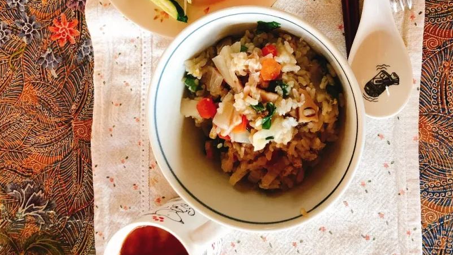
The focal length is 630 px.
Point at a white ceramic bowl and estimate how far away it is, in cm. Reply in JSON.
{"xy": [207, 172], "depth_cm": 45.2}
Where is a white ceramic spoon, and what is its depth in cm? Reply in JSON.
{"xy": [379, 24], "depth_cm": 49.4}
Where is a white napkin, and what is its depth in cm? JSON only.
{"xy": [387, 175], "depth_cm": 52.4}
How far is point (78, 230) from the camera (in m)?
0.581
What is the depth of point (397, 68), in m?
0.489
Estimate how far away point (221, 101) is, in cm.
45.6
